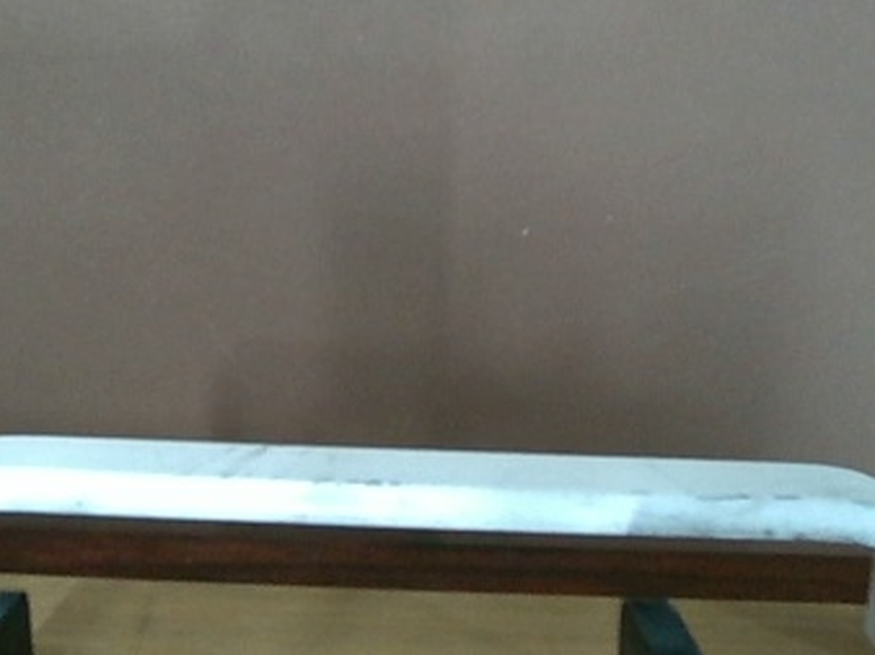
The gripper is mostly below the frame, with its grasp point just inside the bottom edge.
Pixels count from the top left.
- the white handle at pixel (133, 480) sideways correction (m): 0.03 to the left
